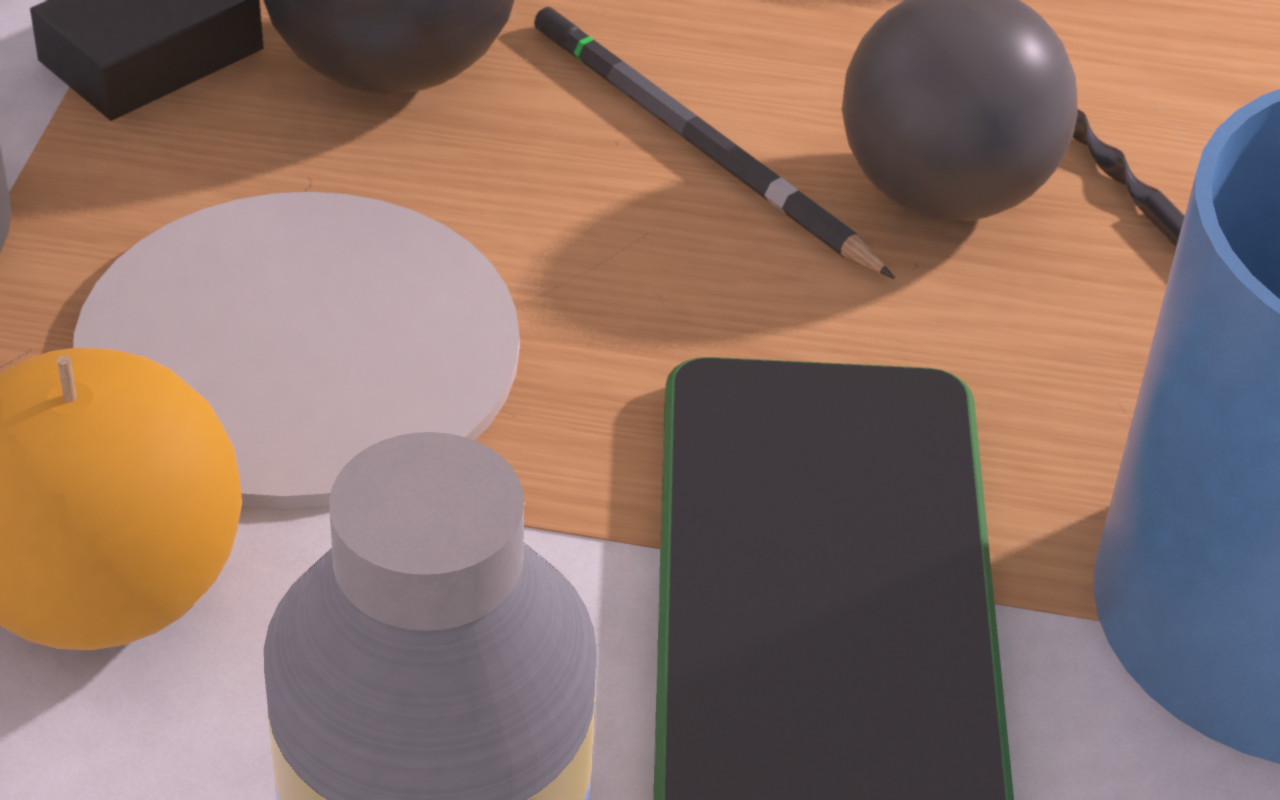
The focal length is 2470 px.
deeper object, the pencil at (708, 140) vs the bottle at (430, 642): The pencil.
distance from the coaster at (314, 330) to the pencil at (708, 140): 117 millimeters.
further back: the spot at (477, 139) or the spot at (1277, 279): The spot at (477, 139).
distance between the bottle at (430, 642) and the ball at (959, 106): 242 millimeters.
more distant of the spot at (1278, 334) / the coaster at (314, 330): The coaster at (314, 330).
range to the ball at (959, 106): 572 millimeters.
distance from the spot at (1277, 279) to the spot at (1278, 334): 84 millimeters.
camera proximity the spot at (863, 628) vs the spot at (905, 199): The spot at (863, 628).
